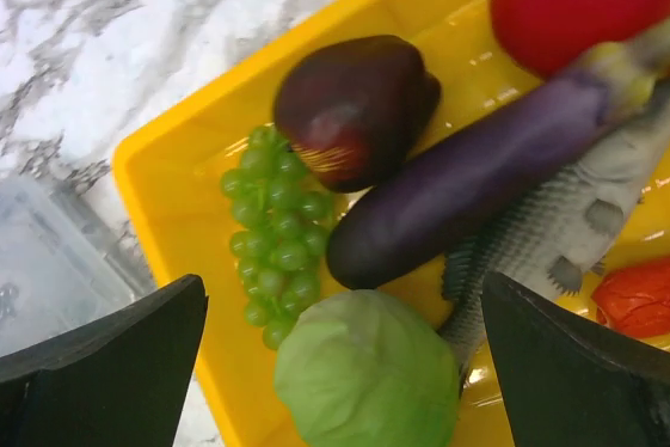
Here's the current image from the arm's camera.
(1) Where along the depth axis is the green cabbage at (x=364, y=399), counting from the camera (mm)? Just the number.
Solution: 200
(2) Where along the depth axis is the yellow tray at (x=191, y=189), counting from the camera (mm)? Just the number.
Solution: 310
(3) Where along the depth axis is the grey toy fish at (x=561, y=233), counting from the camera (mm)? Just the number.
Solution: 223
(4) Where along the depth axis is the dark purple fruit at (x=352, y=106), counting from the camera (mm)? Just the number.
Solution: 218
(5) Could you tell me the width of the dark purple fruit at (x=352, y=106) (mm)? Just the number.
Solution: 75
